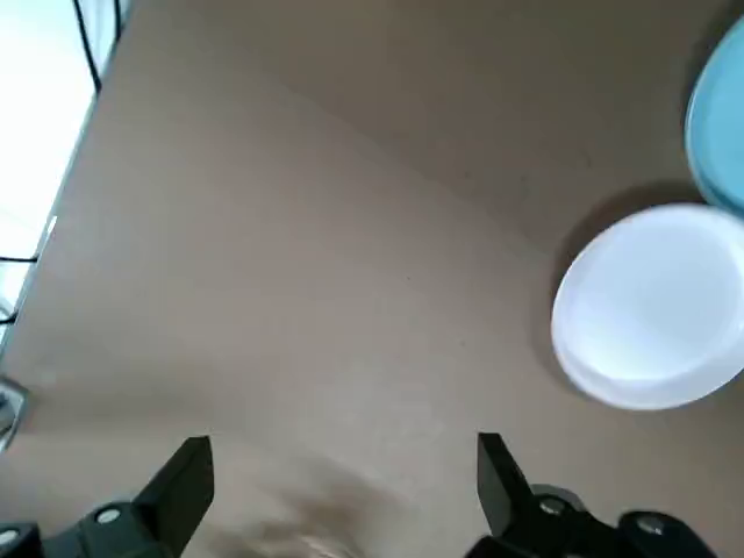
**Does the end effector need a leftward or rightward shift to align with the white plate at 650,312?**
right

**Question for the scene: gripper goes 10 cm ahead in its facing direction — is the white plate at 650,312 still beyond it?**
yes

